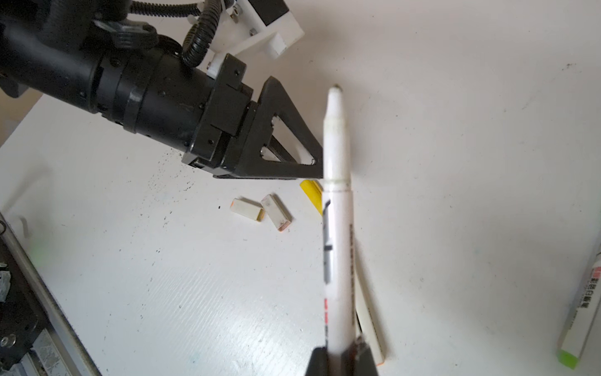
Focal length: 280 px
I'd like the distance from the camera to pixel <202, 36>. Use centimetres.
19.0 centimetres

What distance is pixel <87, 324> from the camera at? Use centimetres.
34.4 centimetres

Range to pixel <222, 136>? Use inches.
7.6 inches

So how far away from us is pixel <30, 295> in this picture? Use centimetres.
38.5 centimetres

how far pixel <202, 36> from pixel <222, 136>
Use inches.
2.3 inches

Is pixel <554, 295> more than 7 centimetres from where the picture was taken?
yes

